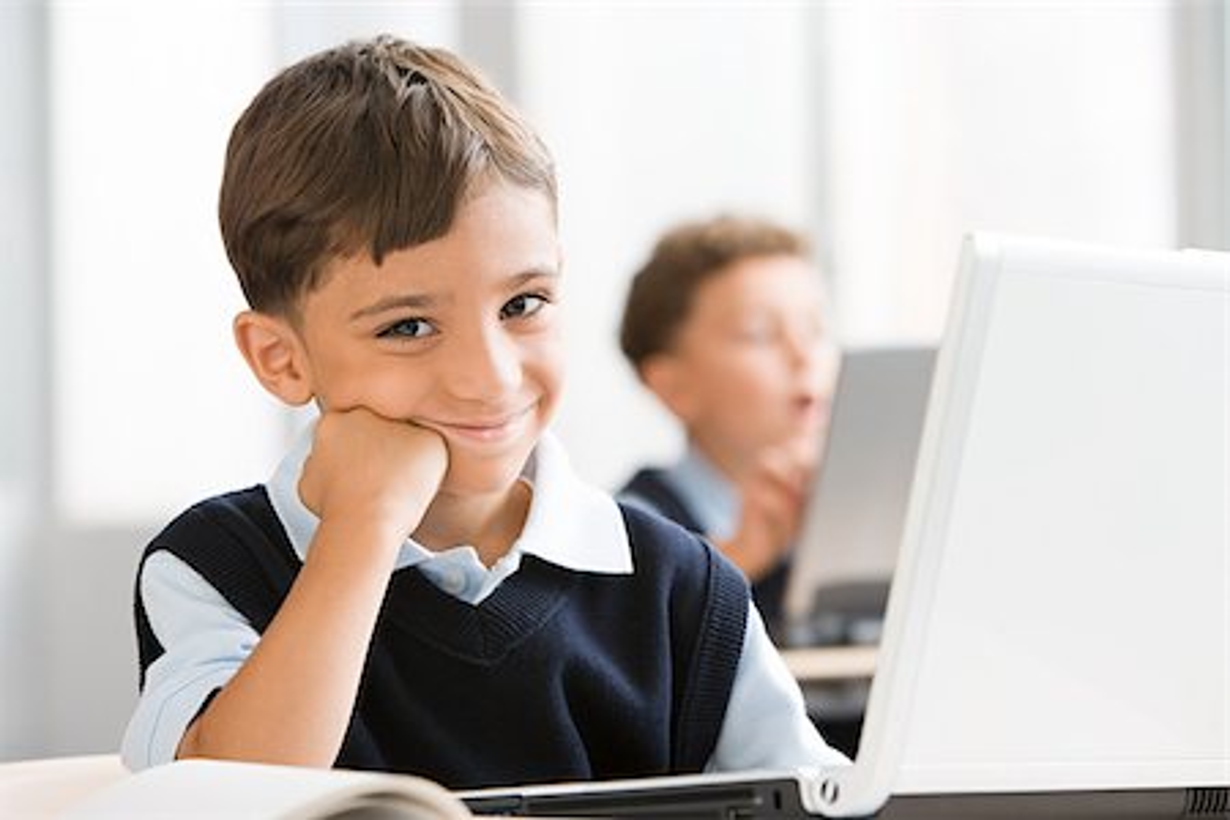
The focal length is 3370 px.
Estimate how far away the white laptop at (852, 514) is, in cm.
237.4
